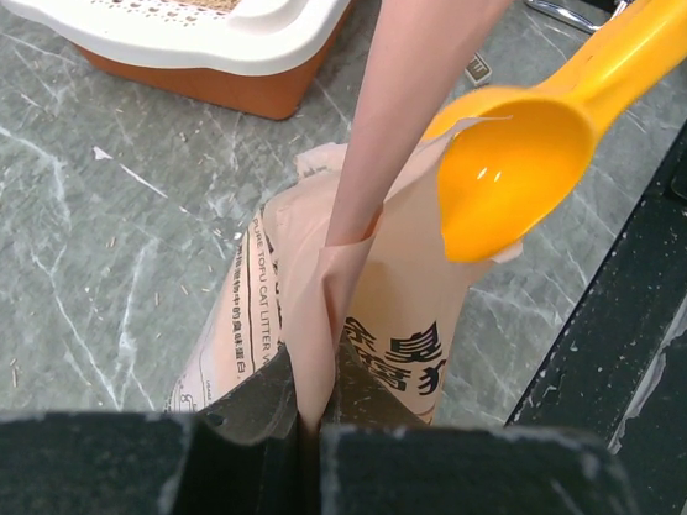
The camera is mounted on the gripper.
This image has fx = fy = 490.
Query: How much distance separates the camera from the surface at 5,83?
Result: 491 mm
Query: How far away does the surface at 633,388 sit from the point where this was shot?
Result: 344 mm
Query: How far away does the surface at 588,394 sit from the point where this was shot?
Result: 343 mm
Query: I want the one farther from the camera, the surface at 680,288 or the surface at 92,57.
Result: the surface at 92,57
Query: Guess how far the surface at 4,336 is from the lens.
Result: 375 mm
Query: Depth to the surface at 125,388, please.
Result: 355 mm
